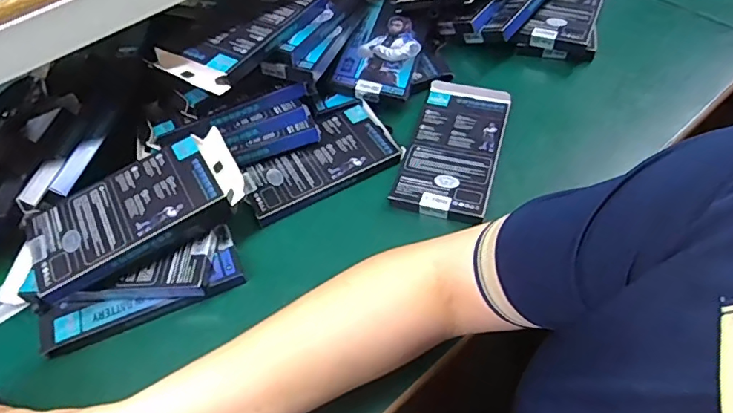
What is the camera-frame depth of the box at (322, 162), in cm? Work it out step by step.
Opposite edges: (245, 199), (387, 129)
Real size parallel to the image plane ≈ 17.3 cm
Apparent size = sqrt((387 - 245)^2 + (199 - 129)^2) = 158 px
Focal length ≈ 510 px
Distance from the camera = focal length * real size / apparent size = 510 * 17.3 / 158 = 55.8 cm
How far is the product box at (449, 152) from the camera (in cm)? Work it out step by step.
Opposite edges: (465, 84), (434, 215)
Real size parallel to the image plane ≈ 14.6 cm
Apparent size = sqrt((465 - 434)^2 + (215 - 84)^2) = 135 px
Distance from the camera = focal length * real size / apparent size = 510 * 14.6 / 135 = 55.2 cm
